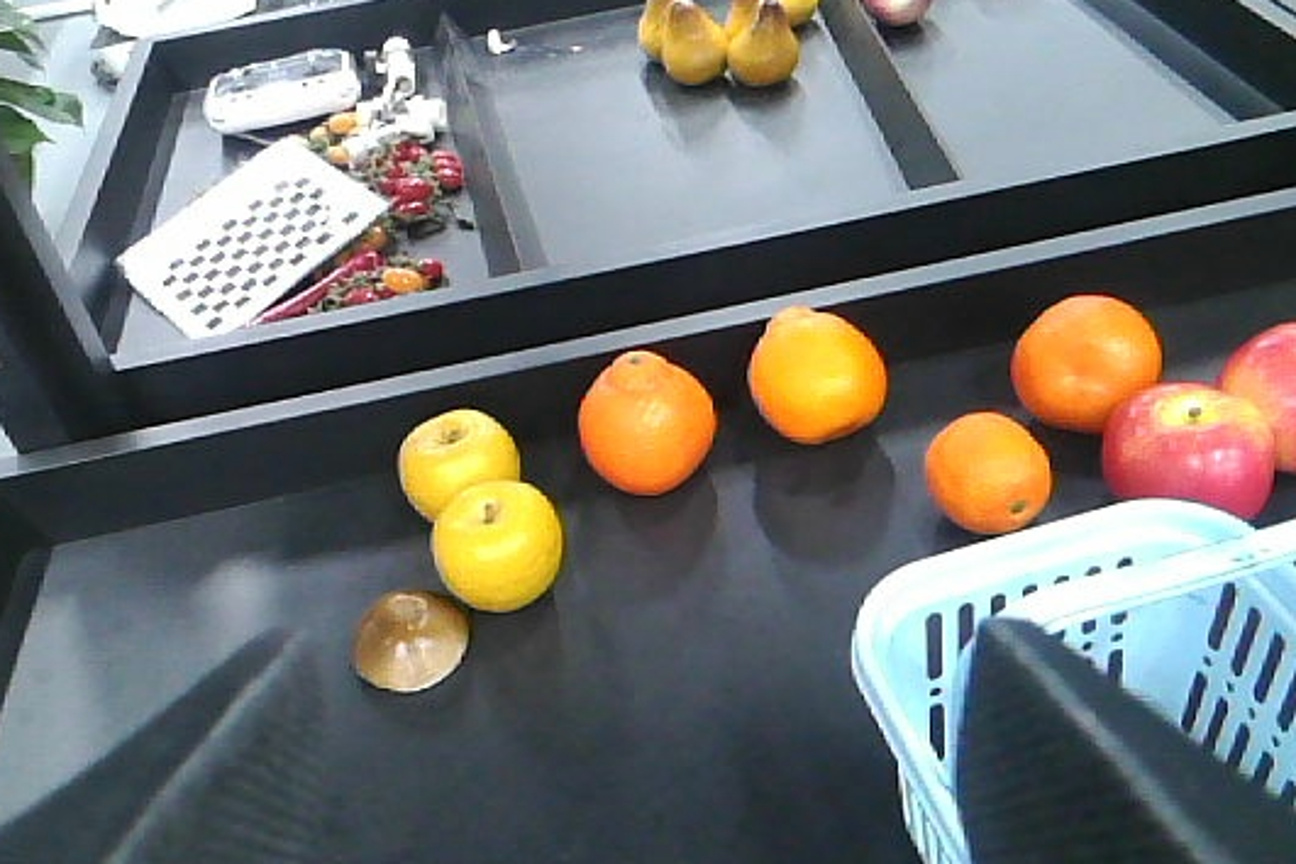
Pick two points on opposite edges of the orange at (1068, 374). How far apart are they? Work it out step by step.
Physical size ≈ 9.1 cm
Opposite edges: (1030, 410), (1138, 312)
Apparent size = √((1138 - 1030)² + (410 - 312)²) = 146 px
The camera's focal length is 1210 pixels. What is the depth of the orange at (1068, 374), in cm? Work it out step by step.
Distance = focal length · physical size / apparent size = 1210 · 9.1 / 146 = 75.4 cm
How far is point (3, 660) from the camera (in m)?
0.78
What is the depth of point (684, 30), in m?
1.28
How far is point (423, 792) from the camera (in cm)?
66.4
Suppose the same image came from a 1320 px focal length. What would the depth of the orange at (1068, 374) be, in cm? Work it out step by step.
Distance = focal length · physical size / apparent size = 1320 · 9.1 / 146 = 82.3 cm
